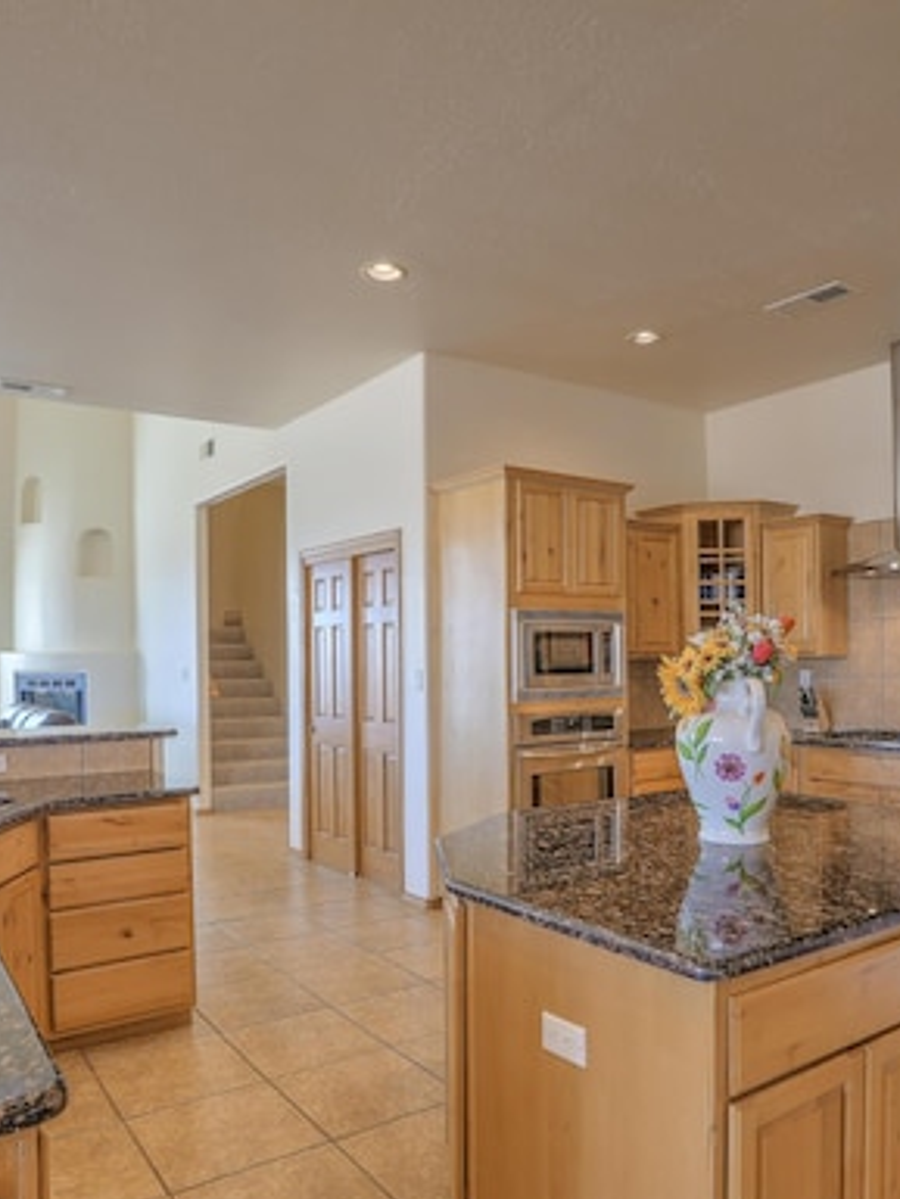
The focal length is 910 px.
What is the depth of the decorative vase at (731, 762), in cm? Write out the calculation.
Edges: (741, 677), (741, 848)
True size ≈ 40.5 cm
Size in the image = 848 - 677 = 171 px
Distance from the camera = focal length × true size / size in the image = 910 × 40.5 / 171 = 215.5 cm
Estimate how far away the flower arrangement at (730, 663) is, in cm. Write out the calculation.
Edges: (657, 678), (793, 621)
True size ≈ 34.9 cm
Size in the image = √((793 - 657)² + (678 - 621)²) = 147 px
Distance from the camera = focal length × true size / size in the image = 910 × 34.9 / 147 = 216.0 cm
